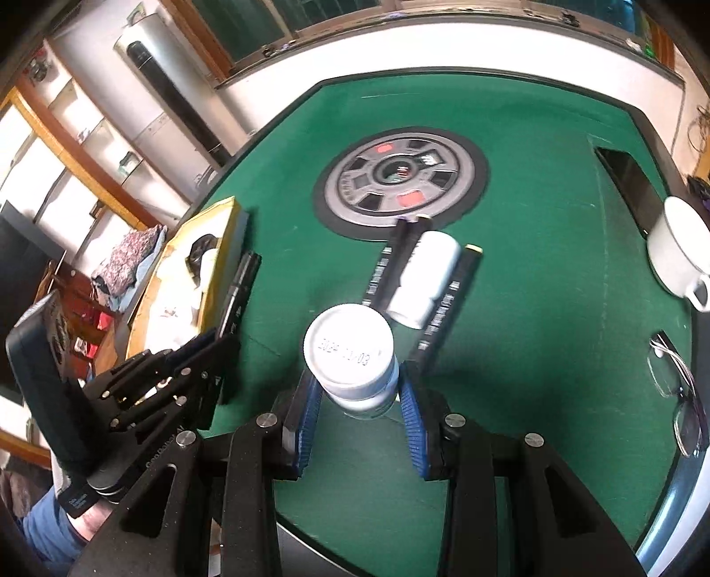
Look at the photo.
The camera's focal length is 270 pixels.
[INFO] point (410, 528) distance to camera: 14cm.
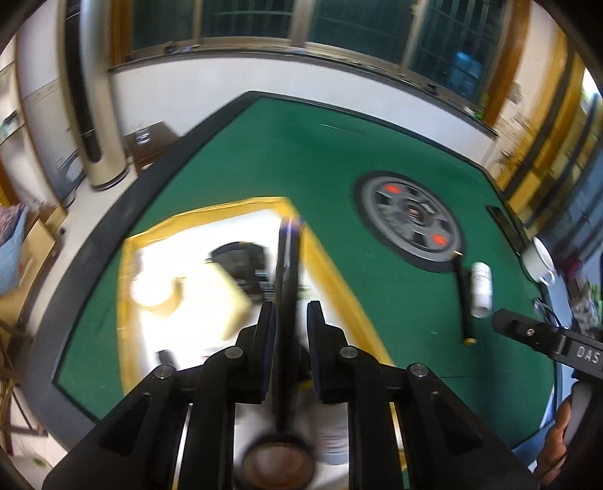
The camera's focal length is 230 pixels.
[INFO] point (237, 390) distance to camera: 7cm.
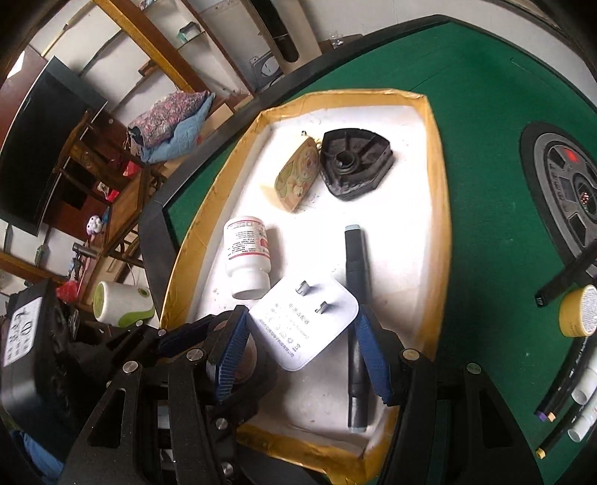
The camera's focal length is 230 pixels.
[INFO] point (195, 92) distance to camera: 108cm.
